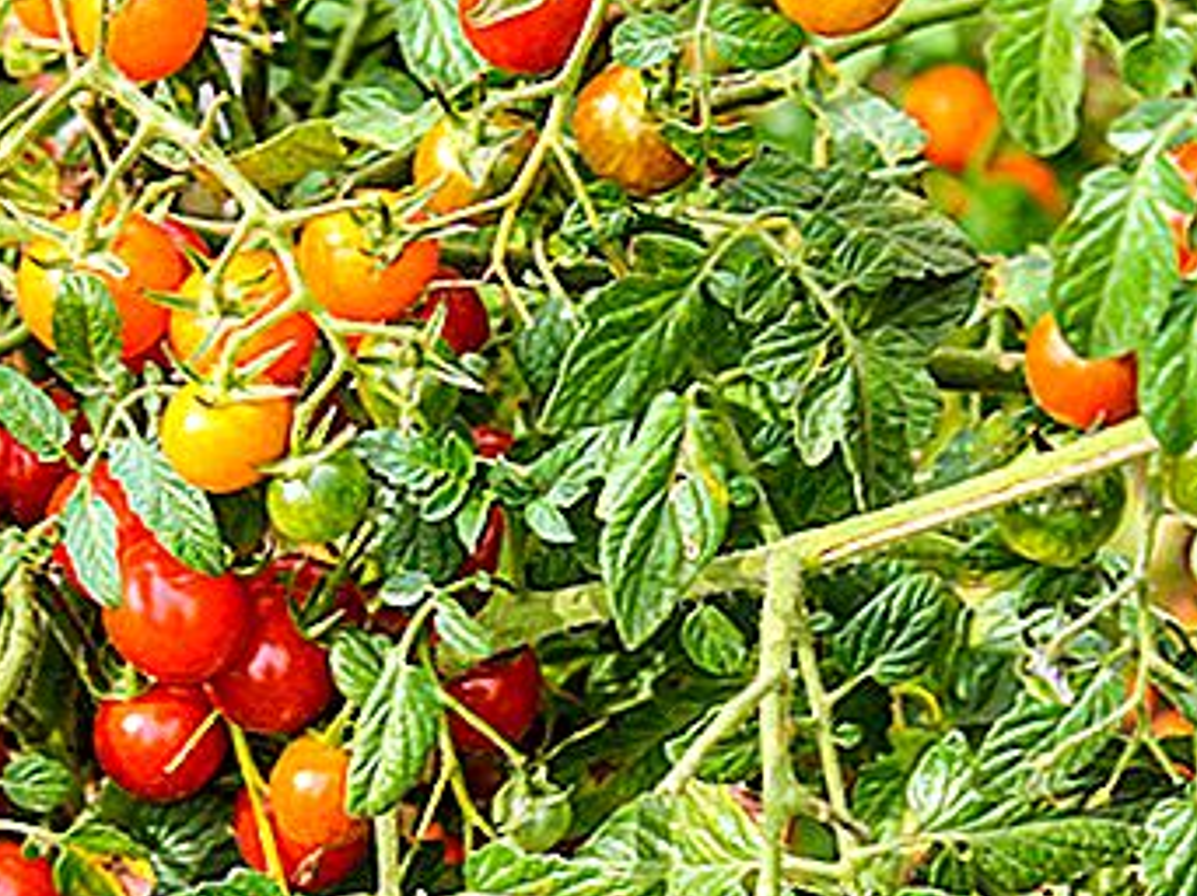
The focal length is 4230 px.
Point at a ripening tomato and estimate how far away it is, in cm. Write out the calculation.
Location: (120, 281)
Endpoints: (15, 288), (187, 271)
Apparent size = √((187 − 15)² + (288 − 271)²) = 173 px
Real size ≈ 3.1 cm
Distance = focal length × real size / apparent size = 4230 × 3.1 / 173 = 75.8 cm
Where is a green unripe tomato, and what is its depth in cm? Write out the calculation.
Location: (1065, 523)
Endpoints: (1006, 544), (1128, 498)
Apparent size = √((1128 − 1006)² + (544 − 498)²) = 130 px
Real size ≈ 2.3 cm
Distance = focal length × real size / apparent size = 4230 × 2.3 / 130 = 74.8 cm
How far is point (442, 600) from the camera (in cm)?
75.9
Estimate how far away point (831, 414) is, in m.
0.753
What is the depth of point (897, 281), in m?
0.791
